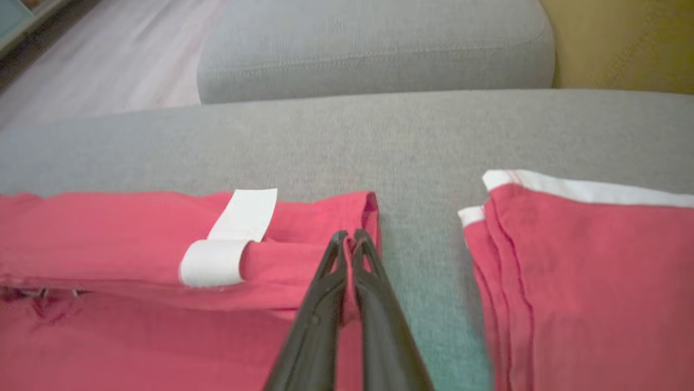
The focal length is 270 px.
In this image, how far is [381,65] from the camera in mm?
360

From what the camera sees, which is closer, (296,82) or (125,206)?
(125,206)

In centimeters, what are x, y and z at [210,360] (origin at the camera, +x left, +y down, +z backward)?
(7.3, 7.6, -14.1)

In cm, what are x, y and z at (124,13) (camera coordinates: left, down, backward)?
(138.3, -126.3, -157.3)

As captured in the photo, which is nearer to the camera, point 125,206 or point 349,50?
point 125,206

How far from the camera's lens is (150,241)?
0.136m

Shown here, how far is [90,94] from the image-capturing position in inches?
44.60

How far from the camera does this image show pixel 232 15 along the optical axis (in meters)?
0.446

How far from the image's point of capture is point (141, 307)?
160 mm

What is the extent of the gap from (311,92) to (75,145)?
29.8cm

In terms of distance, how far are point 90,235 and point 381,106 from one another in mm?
238

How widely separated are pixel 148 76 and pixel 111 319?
1.360 metres

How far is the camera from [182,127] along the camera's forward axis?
281 millimetres

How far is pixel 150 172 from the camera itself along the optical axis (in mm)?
242

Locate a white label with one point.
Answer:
(232, 239)

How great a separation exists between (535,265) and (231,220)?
0.465ft

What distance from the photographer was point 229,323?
149mm

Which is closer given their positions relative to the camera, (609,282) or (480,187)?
(609,282)
